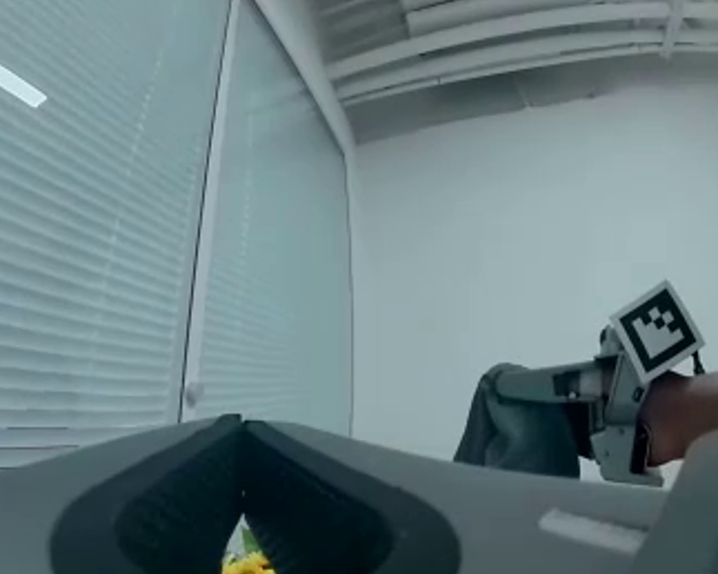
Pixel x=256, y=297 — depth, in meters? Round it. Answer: 0.76 meters
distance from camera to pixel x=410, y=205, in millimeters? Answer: 1978 millimeters
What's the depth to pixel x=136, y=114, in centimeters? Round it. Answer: 41 centimeters
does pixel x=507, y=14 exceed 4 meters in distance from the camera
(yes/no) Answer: no
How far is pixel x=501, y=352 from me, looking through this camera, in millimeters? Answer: 1669 millimeters
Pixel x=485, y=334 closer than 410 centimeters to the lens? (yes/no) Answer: yes
